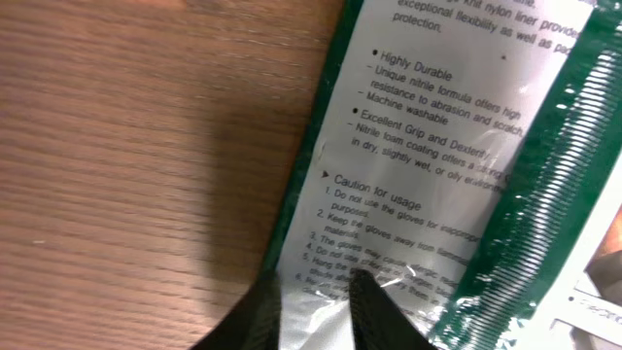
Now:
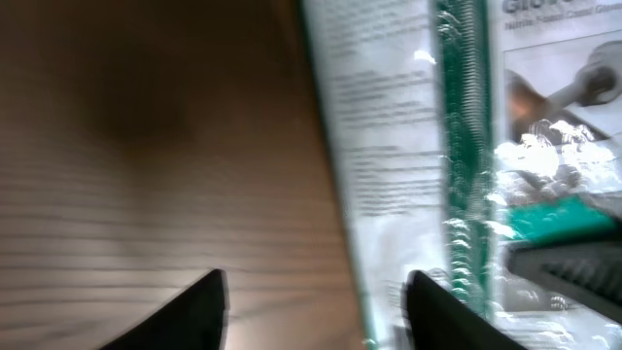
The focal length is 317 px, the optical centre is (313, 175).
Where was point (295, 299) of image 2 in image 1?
out of view
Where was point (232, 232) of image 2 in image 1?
out of view
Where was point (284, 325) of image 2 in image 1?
out of view
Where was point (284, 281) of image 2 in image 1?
out of view
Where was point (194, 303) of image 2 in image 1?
on the gripper
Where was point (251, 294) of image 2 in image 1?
out of view
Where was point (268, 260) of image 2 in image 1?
out of view
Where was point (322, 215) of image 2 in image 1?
out of view
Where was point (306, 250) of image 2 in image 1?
out of view
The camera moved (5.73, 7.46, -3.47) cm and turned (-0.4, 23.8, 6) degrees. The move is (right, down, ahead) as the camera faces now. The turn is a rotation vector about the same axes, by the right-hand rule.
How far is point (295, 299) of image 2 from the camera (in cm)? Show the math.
Match in image 1: out of view, so can't triangulate
Estimated depth ≈ 18.5 cm
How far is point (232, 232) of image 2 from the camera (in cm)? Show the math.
Match in image 1: out of view, so can't triangulate
Estimated depth ≈ 16.4 cm
